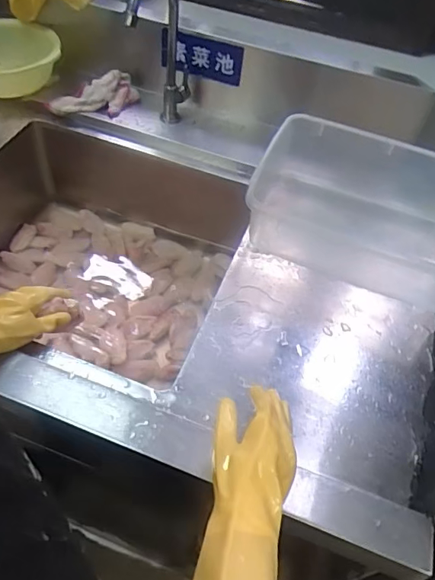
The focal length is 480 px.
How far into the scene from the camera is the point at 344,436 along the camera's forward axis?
62.6 centimetres

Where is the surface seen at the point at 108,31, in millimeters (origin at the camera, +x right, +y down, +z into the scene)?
(-228, -539, 1004)

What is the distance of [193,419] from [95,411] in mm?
120

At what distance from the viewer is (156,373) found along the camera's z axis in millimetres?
886

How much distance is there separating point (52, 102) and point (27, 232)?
0.933 ft

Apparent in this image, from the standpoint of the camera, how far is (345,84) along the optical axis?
0.89 m

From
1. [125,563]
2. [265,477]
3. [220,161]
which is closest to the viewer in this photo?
[265,477]

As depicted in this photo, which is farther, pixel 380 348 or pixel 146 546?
pixel 146 546

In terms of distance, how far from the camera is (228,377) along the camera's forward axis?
2.150 feet

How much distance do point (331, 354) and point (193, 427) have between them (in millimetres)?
232

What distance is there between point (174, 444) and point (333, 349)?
0.27 m

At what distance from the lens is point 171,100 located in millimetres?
984

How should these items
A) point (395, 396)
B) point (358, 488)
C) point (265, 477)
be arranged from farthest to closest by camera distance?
point (395, 396) > point (358, 488) > point (265, 477)

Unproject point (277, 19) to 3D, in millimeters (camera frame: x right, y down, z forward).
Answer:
(139, -626, 1123)

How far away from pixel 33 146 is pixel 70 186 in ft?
0.41

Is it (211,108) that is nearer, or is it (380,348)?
(380,348)

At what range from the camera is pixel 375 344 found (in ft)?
2.37

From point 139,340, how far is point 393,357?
0.46 metres

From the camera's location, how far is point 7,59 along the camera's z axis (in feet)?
3.39

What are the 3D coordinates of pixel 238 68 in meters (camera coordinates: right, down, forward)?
(0.041, -0.427, 0.935)

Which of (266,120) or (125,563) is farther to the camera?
(125,563)

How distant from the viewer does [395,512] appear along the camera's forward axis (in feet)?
1.81

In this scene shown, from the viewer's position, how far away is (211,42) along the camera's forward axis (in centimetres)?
89.6
